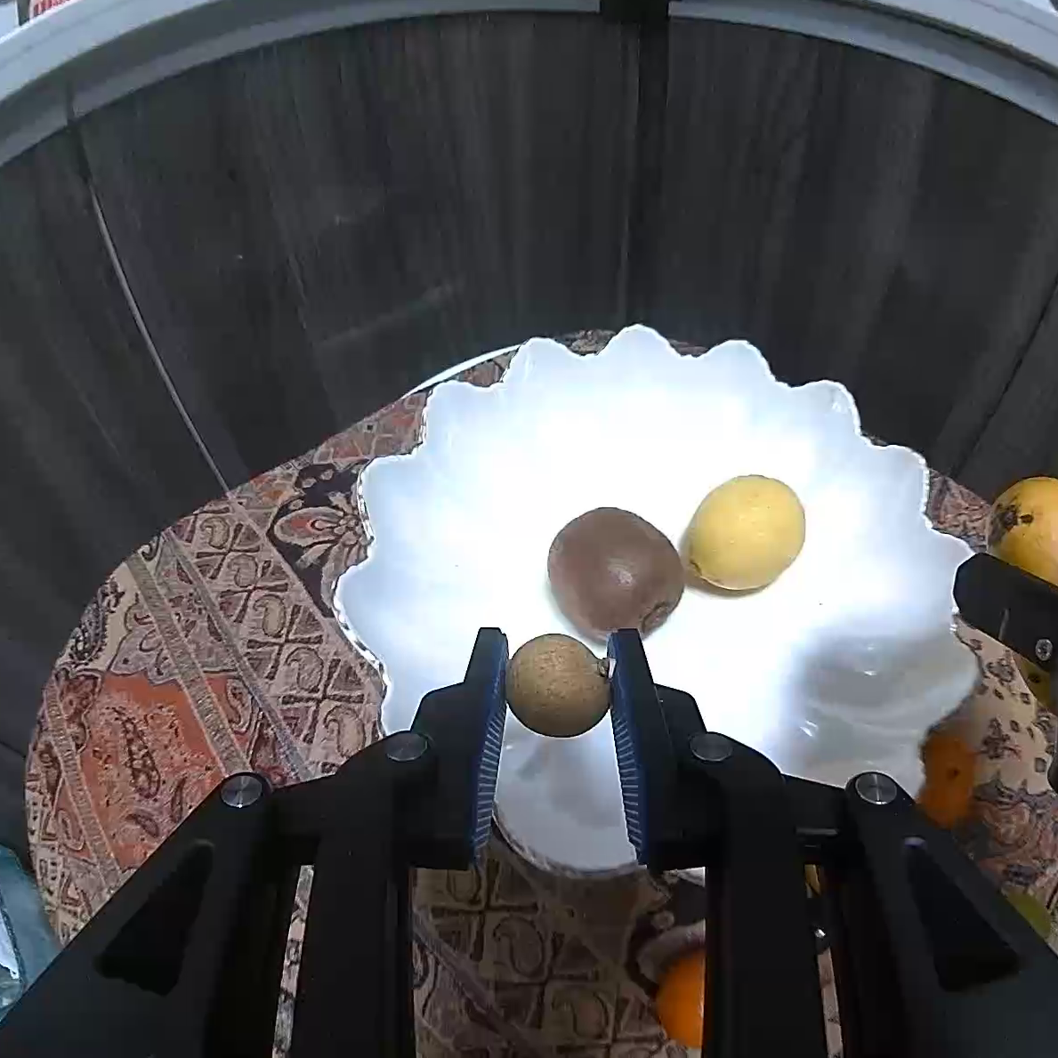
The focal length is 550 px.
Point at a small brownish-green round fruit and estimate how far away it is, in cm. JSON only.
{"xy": [555, 682], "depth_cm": 10.6}
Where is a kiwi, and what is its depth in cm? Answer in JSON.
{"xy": [615, 574], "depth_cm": 22.6}
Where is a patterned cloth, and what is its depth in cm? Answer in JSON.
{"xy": [209, 662], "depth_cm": 24.3}
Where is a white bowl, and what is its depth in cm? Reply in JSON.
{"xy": [827, 670], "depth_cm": 23.5}
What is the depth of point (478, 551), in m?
0.271
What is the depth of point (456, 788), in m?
0.070
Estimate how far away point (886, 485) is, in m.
0.255
